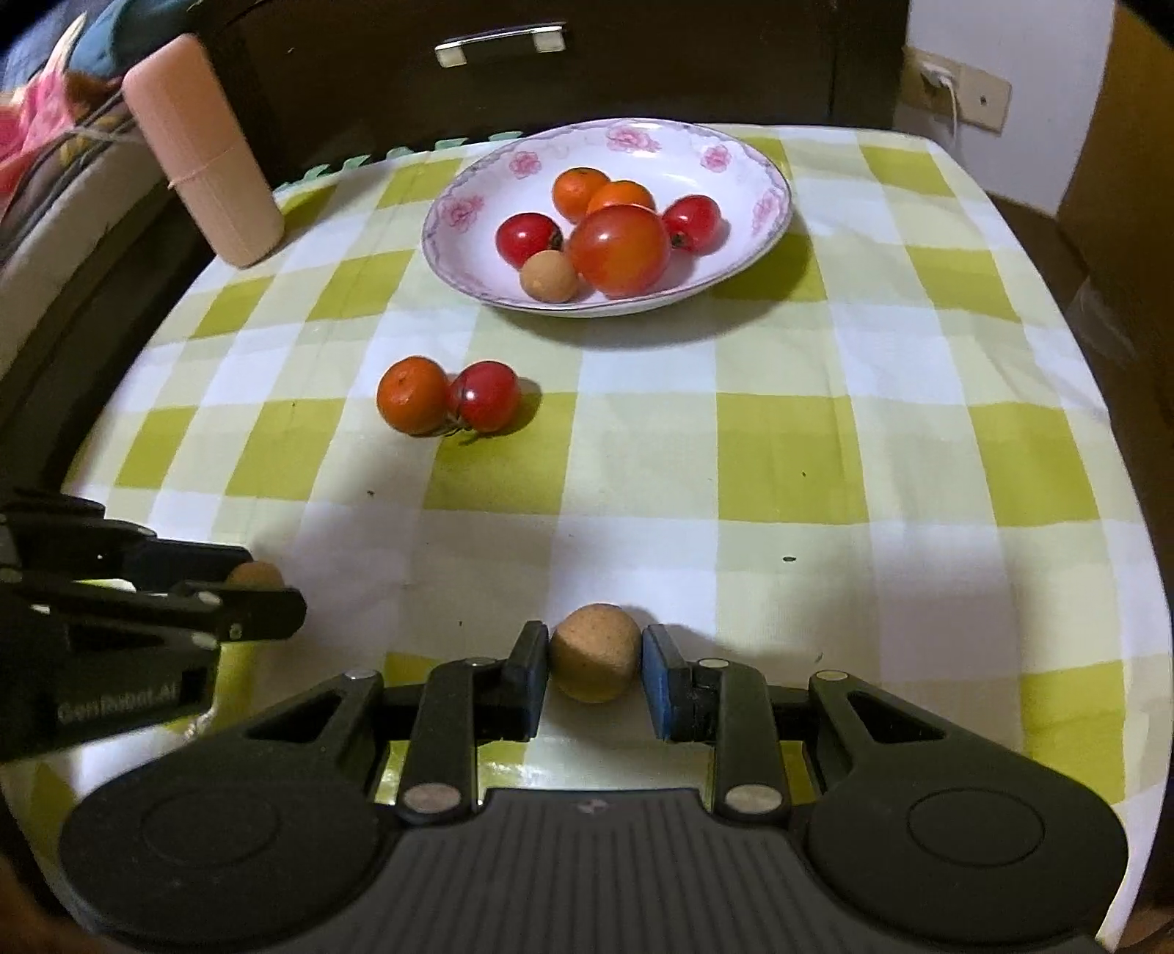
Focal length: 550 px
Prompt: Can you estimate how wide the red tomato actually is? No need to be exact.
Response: roughly 3 cm

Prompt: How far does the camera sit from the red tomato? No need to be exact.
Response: roughly 20 cm

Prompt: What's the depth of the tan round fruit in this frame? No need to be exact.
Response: roughly 13 cm

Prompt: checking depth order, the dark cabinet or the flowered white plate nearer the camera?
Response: the flowered white plate

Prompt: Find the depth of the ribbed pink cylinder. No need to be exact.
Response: roughly 22 cm

